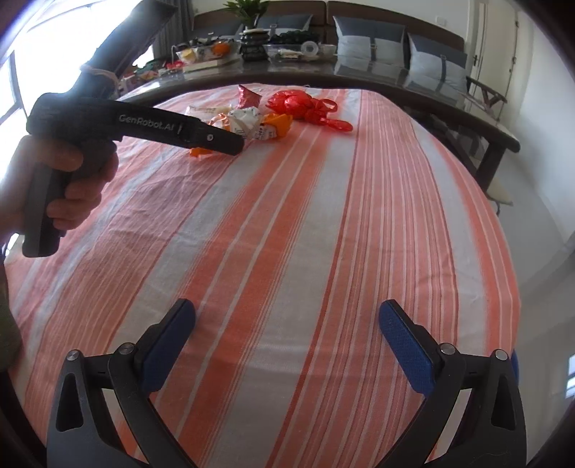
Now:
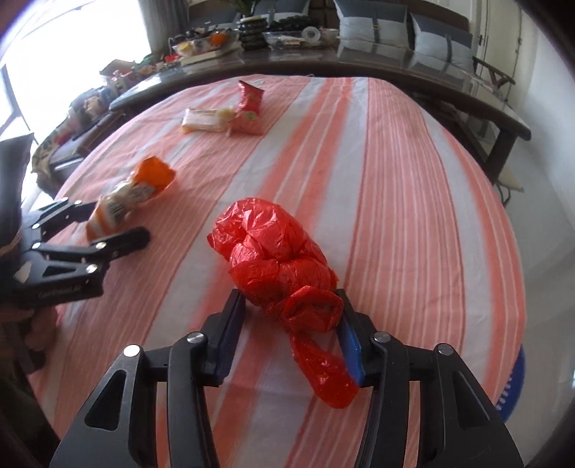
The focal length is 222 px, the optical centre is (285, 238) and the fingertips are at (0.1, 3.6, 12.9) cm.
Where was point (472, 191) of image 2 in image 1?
[458, 186]
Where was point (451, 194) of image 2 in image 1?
[437, 187]
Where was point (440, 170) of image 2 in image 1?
[426, 167]
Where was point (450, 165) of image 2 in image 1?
[436, 164]
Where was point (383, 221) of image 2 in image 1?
[371, 207]
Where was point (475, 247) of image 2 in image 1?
[461, 233]
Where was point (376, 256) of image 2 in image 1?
[364, 237]
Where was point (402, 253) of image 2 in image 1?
[390, 235]
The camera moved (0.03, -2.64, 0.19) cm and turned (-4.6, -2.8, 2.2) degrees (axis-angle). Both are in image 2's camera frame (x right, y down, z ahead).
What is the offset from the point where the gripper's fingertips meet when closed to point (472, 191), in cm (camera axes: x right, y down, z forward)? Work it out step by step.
Same point in image 1: (458, 186)
Lens distortion: too large to triangulate
Depth by eye ~ 15.4 cm
Right of the camera ~ 18.2 cm
Down from the camera ~ -4.5 cm
Offset = (right, down, depth) - fingertips = (18.2, -4.5, 15.4) - (0.1, 3.6, 12.9) = (18.1, -8.1, 2.5) cm
Between the fingers? no
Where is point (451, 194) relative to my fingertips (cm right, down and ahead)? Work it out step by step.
Same point in image 1: (437, 187)
Lens distortion: large, but it mostly cancels out here
Corrected for the turn = (437, 187) rotated by (4.6, 2.8, -2.2) degrees = (455, 159)
Parallax in y = 159 - 194 = -35 px
Pixels from centre = 159 - 238 = -79 px
Depth = (focal length * move down - pixels from centre * move ahead) / parallax = (222 * (-2.64) - (-79) * 0.19) / (-35) = (-586.08 - (-15.01)) / (-35) = -571.07 / (-35) = 16.3 cm
Right of the camera ~ 15.7 cm
Down from the camera ~ -4.2 cm
Offset = (right, down, depth) - fingertips = (15.7, -4.2, 16.3) - (0.1, 3.6, 12.9) = (15.6, -7.8, 3.4) cm
Between the fingers? no
